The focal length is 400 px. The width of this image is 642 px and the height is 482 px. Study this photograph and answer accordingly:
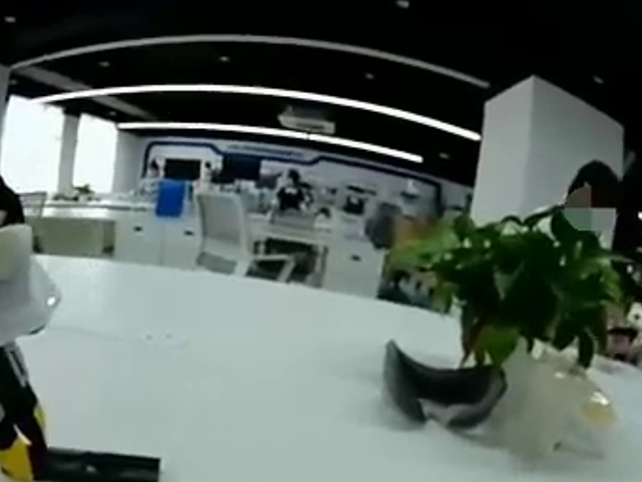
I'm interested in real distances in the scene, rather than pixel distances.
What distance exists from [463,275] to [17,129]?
5222mm

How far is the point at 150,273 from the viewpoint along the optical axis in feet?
3.447

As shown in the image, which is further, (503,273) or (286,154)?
(286,154)

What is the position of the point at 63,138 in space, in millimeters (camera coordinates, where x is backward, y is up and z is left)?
(-4721, 1718, 3480)

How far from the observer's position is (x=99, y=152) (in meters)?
5.004

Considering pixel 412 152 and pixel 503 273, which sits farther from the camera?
pixel 412 152

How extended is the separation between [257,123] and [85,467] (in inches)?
215.41

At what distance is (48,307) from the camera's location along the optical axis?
0.727 ft

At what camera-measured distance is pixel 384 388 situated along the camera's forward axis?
55.7 centimetres

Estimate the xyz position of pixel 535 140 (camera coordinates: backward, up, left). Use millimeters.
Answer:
(-2606, 843, -1574)

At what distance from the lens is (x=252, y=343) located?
25.22 inches

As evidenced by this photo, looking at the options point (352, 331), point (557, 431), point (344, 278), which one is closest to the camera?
point (557, 431)

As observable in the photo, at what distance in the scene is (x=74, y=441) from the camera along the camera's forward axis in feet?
0.949

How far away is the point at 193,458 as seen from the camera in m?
0.312

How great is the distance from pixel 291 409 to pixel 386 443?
0.399ft

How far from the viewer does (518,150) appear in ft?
9.117

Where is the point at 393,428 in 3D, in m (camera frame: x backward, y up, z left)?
(-0.442, -0.222, -0.095)

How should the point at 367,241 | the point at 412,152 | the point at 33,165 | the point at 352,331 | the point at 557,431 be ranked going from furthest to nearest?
the point at 412,152, the point at 33,165, the point at 367,241, the point at 352,331, the point at 557,431

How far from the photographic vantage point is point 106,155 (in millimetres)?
5084

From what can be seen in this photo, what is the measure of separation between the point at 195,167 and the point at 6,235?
5277mm

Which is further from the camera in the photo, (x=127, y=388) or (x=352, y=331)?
(x=352, y=331)

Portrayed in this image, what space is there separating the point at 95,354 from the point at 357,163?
16.787ft

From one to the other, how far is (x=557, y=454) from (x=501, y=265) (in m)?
0.278
